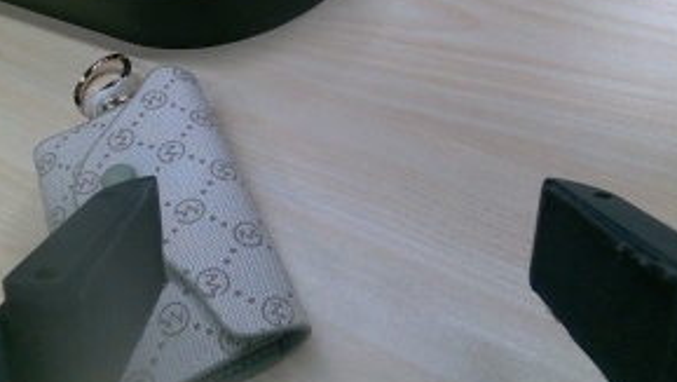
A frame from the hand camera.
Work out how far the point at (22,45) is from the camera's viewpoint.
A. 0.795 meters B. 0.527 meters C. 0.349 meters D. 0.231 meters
D. 0.231 meters
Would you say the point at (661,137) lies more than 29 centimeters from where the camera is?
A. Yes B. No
B. No
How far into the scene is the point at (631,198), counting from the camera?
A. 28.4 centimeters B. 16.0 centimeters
B. 16.0 centimeters
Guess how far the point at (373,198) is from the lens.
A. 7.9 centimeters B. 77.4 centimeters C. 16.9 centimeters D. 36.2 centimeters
C. 16.9 centimeters
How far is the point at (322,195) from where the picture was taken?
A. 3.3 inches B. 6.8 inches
B. 6.8 inches
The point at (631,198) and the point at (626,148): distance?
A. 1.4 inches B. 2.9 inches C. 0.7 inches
C. 0.7 inches
